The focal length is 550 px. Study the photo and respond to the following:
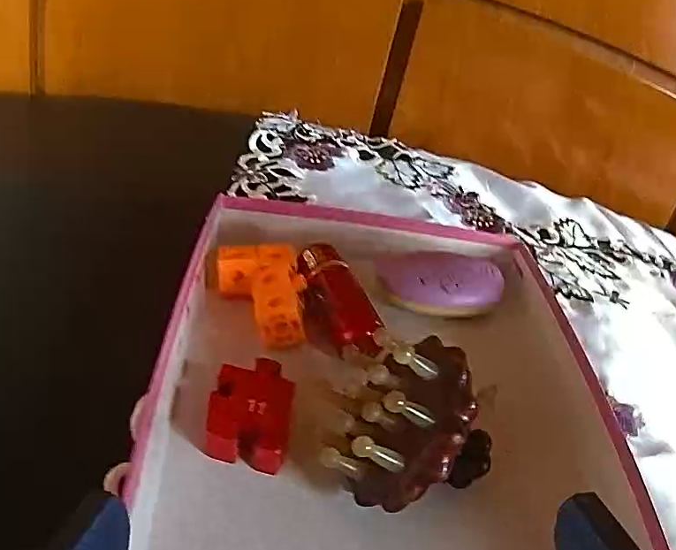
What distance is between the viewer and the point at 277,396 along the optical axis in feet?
0.68

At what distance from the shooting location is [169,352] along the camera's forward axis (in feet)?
0.66

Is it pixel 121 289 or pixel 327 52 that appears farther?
pixel 327 52

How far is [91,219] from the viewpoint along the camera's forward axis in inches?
12.53

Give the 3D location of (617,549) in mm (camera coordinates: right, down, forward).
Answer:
(50, 47, 78)

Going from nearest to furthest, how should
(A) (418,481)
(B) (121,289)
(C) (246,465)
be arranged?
(A) (418,481), (C) (246,465), (B) (121,289)

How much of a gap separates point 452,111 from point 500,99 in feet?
0.17

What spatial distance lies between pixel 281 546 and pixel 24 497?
0.10 m

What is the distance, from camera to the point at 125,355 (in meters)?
0.23

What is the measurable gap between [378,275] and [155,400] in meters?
0.14

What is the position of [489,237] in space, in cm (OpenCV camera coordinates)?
(9.2, -2.4, 32.3)

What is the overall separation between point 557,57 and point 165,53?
39.3cm

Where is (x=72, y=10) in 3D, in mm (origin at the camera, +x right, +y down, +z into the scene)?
(-274, -285, 472)

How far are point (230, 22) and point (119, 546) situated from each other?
1.650 ft

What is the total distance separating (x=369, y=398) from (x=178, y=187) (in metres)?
0.24

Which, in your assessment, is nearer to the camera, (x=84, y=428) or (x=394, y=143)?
(x=84, y=428)

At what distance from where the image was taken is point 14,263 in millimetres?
271

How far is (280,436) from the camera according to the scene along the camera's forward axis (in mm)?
191

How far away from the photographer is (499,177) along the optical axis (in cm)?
48.6

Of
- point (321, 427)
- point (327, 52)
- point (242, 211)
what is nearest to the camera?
point (321, 427)

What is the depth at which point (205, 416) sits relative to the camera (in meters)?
0.21

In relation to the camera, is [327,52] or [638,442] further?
[327,52]

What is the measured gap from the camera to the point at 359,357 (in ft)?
0.81
